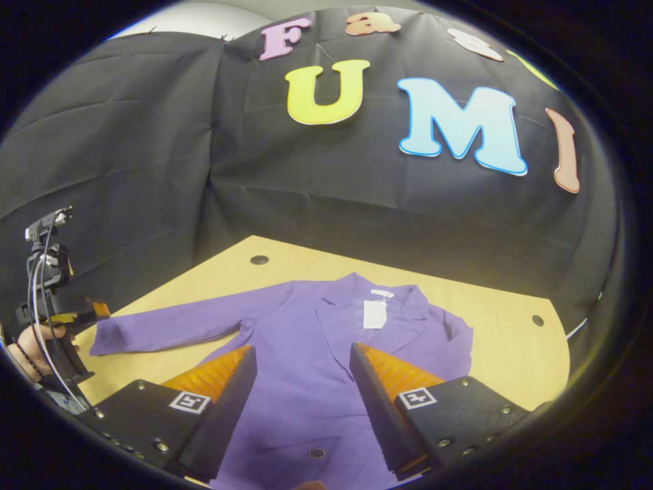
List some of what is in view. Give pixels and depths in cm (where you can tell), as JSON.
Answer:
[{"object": "purple jacket", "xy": [307, 354], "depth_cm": 29.9}, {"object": "wooden table", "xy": [504, 340]}]

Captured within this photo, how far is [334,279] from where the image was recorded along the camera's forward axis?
1.707ft

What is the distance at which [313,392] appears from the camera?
0.733 ft

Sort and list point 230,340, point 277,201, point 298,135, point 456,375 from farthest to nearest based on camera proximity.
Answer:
point 277,201 → point 298,135 → point 230,340 → point 456,375

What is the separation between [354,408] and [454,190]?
554mm

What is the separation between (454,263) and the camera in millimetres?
540

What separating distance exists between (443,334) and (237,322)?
381mm

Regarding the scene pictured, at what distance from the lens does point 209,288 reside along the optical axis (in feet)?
1.409

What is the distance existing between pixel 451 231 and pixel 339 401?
0.512 metres

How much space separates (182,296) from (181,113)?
0.880 meters

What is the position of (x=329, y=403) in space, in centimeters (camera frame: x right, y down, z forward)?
(1.1, 21.7, 19.9)

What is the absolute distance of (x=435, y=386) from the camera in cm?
6.9

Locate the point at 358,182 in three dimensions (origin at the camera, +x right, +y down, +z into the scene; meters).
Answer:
(0.093, -0.201, 0.593)

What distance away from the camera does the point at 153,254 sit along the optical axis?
0.755 meters

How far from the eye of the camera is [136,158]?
56.0cm

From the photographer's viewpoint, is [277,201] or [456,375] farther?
[277,201]

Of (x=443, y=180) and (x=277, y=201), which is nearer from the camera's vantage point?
(x=443, y=180)

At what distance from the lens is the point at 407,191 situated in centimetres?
53.8
